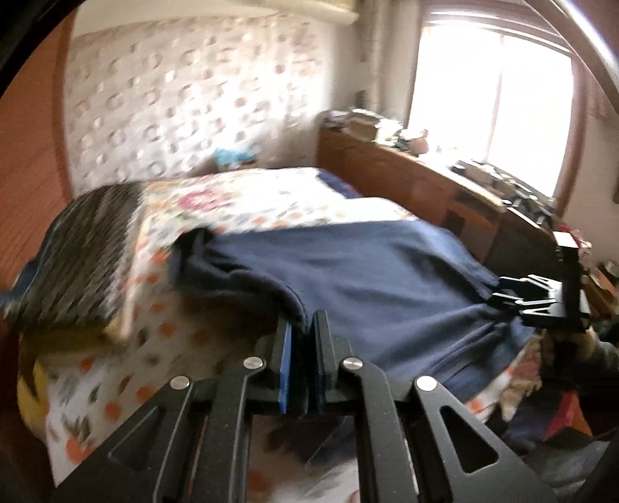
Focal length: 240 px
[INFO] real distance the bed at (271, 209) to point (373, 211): 22.1 centimeters
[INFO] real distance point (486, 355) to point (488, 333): 3.2 centimeters
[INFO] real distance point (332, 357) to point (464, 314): 23.2 centimeters
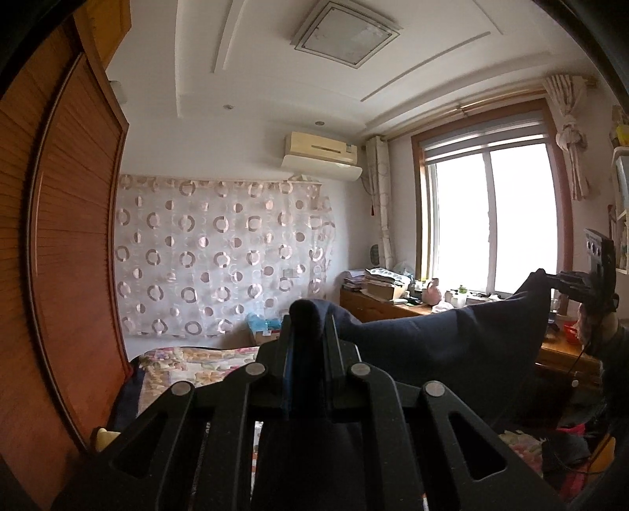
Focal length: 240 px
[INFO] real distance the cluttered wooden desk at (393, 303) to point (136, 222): 235.9 centimeters
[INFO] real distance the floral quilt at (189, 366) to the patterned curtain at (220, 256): 110.1 centimeters
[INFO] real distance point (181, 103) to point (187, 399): 245.7 centimeters
